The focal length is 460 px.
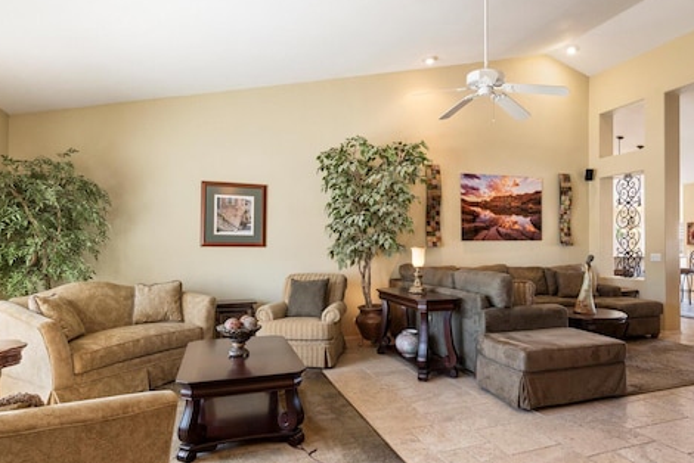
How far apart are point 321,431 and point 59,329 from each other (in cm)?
210

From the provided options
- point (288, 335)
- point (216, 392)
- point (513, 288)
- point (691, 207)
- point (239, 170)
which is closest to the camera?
point (216, 392)

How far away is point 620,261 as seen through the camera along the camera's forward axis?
704 cm

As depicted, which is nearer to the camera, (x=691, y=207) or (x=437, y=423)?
(x=437, y=423)

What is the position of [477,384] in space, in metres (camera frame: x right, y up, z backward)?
(1.15, -1.34, -3.89)

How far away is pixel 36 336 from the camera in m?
3.52

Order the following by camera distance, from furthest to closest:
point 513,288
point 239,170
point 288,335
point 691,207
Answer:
1. point 691,207
2. point 239,170
3. point 288,335
4. point 513,288

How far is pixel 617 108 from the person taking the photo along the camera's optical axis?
22.1 ft

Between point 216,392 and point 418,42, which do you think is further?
point 418,42

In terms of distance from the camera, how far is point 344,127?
239 inches

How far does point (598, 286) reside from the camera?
6.41 m

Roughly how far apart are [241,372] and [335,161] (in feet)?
10.4

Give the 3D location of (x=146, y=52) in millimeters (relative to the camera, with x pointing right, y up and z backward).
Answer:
(-1797, 1622, -4505)

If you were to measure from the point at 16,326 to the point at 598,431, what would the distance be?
4.22 metres

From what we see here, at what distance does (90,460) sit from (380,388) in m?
2.94

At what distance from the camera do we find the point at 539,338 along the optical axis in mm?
3605

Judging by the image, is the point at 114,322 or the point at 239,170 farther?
the point at 239,170

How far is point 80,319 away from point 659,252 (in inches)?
266

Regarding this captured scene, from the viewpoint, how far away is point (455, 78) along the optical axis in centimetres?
642

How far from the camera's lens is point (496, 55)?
6.39 meters

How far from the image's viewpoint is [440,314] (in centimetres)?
444

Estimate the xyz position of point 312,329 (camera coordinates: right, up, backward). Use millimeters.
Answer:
(-337, -998, -4675)

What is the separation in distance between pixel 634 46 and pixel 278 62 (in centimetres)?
484
